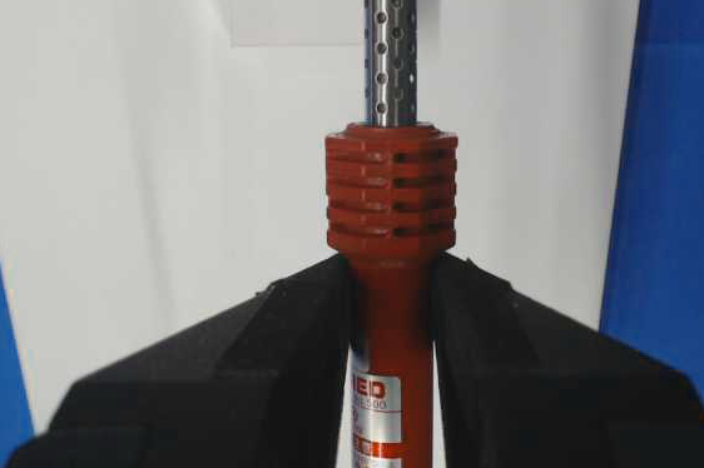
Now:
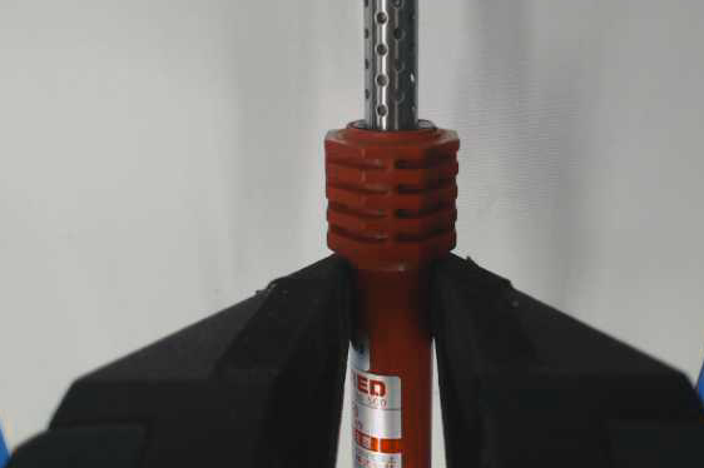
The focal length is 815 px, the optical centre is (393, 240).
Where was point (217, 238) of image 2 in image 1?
[232, 296]
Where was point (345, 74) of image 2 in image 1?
[321, 174]
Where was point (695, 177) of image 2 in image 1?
[579, 244]
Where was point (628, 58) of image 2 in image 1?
[517, 159]
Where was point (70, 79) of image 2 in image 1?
[135, 181]
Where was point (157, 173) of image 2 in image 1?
[190, 247]
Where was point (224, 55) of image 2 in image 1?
[239, 162]
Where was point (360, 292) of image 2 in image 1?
moved
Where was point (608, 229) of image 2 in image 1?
[519, 286]
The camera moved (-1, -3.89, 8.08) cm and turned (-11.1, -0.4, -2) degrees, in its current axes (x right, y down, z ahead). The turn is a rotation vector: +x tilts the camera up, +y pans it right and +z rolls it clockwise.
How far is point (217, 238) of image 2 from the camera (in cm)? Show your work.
Same point in image 1: (232, 296)
Lens distortion: small
Corrected for the turn = (232, 296) rotated by (11.1, 0.4, 2) degrees = (238, 132)
Shift in y = 132 − 238 = -106 px
Pixels from centre = 132 − 240 = -108 px
Depth = (focal length × move down − pixels from centre × move ahead) / shift = (815 × (-3.89) − (-108) × 8.08) / (-106) = (-3170.35 − (-872.64)) / (-106) = -2297.71 / (-106) = 21.7 cm
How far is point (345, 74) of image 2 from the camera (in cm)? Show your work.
Same point in image 1: (321, 174)
Lens distortion: small
Corrected for the turn = (321, 174) rotated by (11.1, 0.4, 2) degrees = (330, 8)
Shift in y = 8 − 74 = -66 px
Pixels from centre = 8 − 240 = -232 px
Depth = (focal length × move down − pixels from centre × move ahead) / shift = (815 × (-3.89) − (-232) × 8.08) / (-66) = (-3170.35 − (-1874.56)) / (-66) = -1295.79 / (-66) = 19.6 cm
